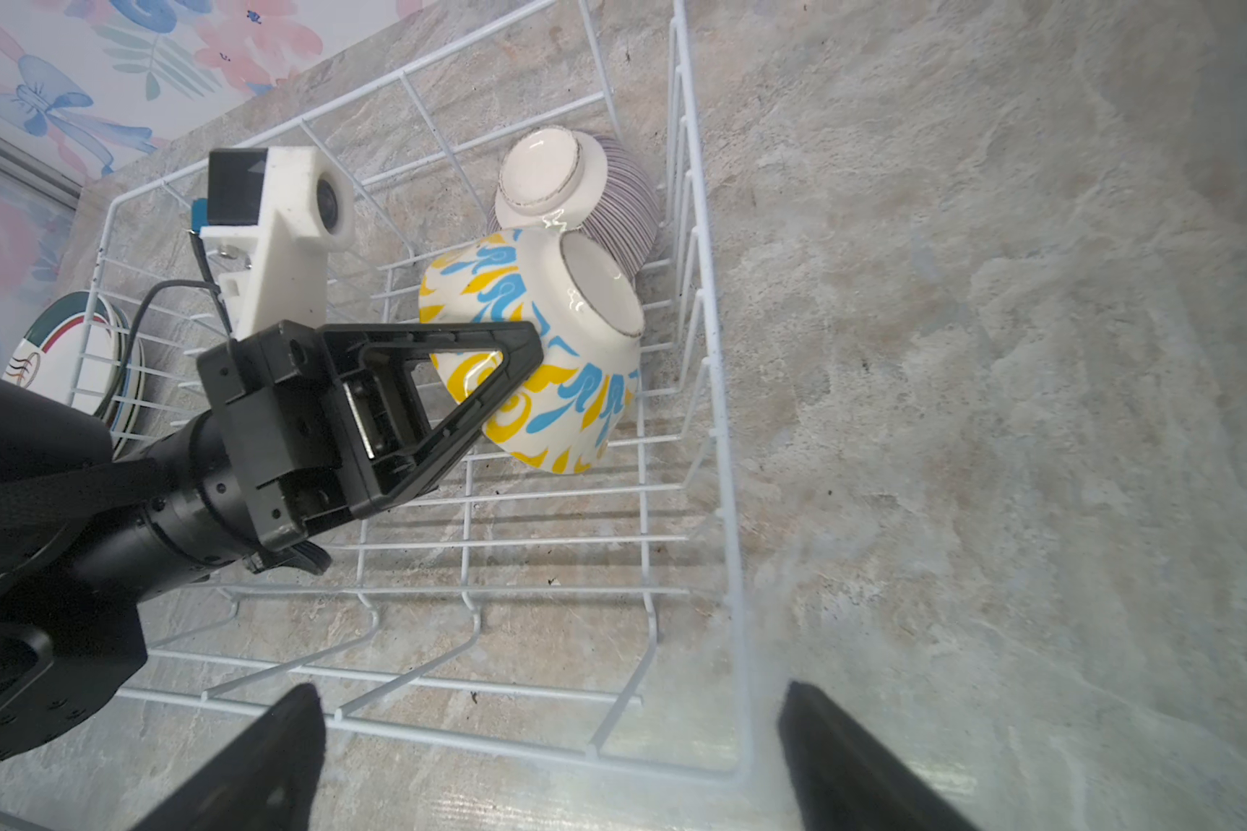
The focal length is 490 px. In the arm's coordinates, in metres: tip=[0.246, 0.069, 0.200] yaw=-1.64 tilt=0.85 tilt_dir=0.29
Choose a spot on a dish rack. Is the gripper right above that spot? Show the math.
Dish rack: at (529, 555)
Spot straight below the gripper: (680, 638)
Error right in the picture ≈ -0.089 m
Error up in the picture ≈ 0.045 m
Picture right, in the arm's axes = (cos(yaw), sin(yaw)) = (cos(-1.64), sin(-1.64)) = (-0.069, -0.998)
Picture up, in the arm's axes = (-sin(yaw), cos(yaw)) = (0.998, -0.069)
Move = error right * picture right + error up * picture up = -0.089 * (-0.069, -0.998) + 0.045 * (0.998, -0.069) = (0.051, 0.086) m
New position = tip + move = (0.246, 0.069) + (0.051, 0.086) = (0.297, 0.155) m
Distance to move = sqrt(0.051^2 + 0.086^2) = 0.100 m
Lined up (within 0.02 m)? 0.100 >= 0.02, so no
